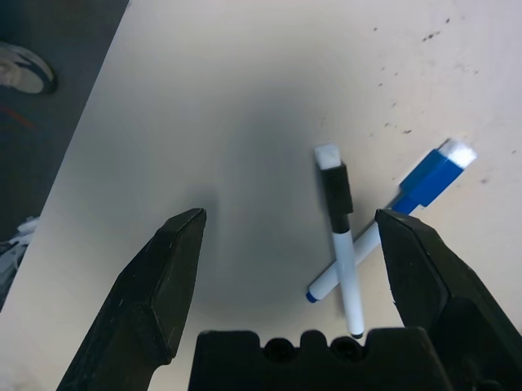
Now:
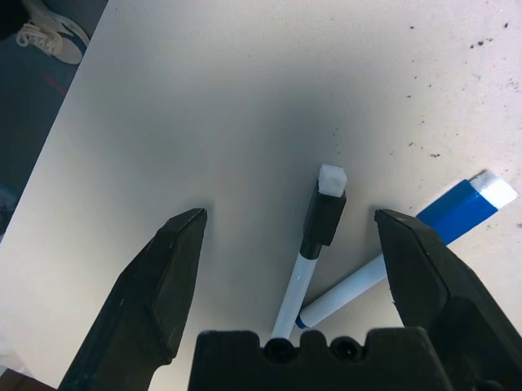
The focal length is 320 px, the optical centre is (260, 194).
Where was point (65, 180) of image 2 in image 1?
[81, 198]
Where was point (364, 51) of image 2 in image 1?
[340, 52]
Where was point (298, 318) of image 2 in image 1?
[308, 292]
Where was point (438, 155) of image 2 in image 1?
[410, 131]
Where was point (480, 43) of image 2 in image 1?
[431, 36]
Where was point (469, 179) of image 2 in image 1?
[437, 148]
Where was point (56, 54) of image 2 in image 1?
[15, 85]
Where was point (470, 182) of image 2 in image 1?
[438, 150]
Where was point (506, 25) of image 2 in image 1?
[447, 21]
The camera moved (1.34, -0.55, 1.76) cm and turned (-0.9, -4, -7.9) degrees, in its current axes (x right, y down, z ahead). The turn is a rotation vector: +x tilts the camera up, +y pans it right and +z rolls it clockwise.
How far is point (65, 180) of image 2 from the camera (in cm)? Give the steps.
Same point in image 1: (81, 198)
Lens distortion: small
Without the rotation = (81, 198) rotated by (0.9, 4, 7.9) degrees = (111, 171)
Parallax in x = 111 - 65 = 46 px
Pixels from centre = 111 - 260 = -149 px
Depth = (focal length * move right - pixels from centre * move ahead) / parallax = (320 * 1.34 - (-149) * 1.76) / 46 = (428.8 - (-262.24)) / 46 = 691.04 / 46 = 15.0 cm
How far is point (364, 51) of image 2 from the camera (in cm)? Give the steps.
Same point in image 1: (340, 52)
Lens distortion: small
Without the rotation = (340, 52) rotated by (0.9, 4, 7.9) degrees = (385, 57)
Parallax in x = 385 - 364 = 21 px
Pixels from centre = 385 - 260 = 125 px
Depth = (focal length * move right - pixels from centre * move ahead) / parallax = (320 * 1.34 - 125 * 1.76) / 21 = (428.8 - 220) / 21 = 208.8 / 21 = 9.9 cm
